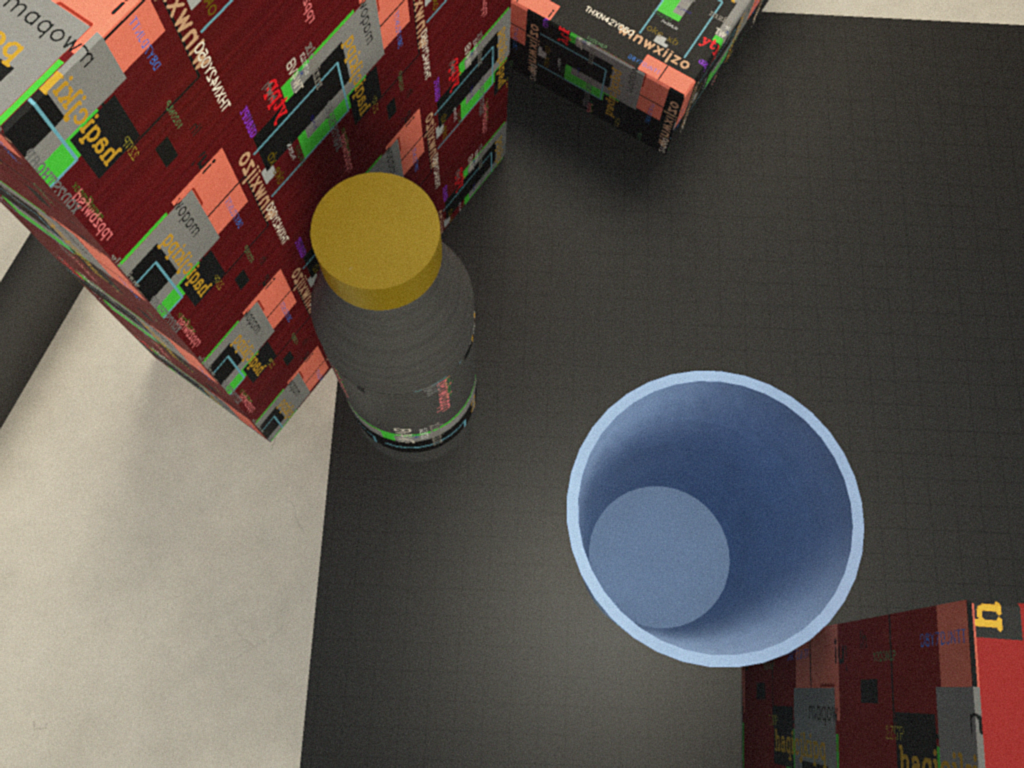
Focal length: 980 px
Operator: At what distance from the camera does the bottle @ (395, 315) appear in mm? Leave out the unit.
Robot: 243
Operator: Which would the camera see as farther away: the spot at (517, 61) or the spot at (354, 201)?
Robot: spot at (517, 61)
Operator: Check which of the spot at (237, 196) and the cup @ (715, 519) is farther from the camera.
Robot: cup @ (715, 519)
Operator: depth from camera for the spot at (881, 580)
[mm] Leave out the unit.
Robot: 351
Operator: Tell me the distance from the viewpoint to the spot at (314, 195). [mm] Leave out the unit.
Robot: 270
